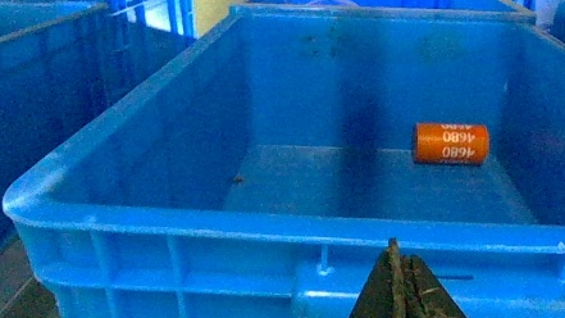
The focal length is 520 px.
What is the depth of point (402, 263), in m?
0.10
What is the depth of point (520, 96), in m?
0.53
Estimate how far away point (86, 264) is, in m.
0.19
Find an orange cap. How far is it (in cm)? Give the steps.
Position in the image: (451, 144)
Edge pixels: (414, 144), (490, 144)
Apparent size = 490 - 414 = 76 px
True size ≈ 8.2 cm
Distance = focal length · true size / apparent size = 520 · 8.2 / 76 = 56.1 cm
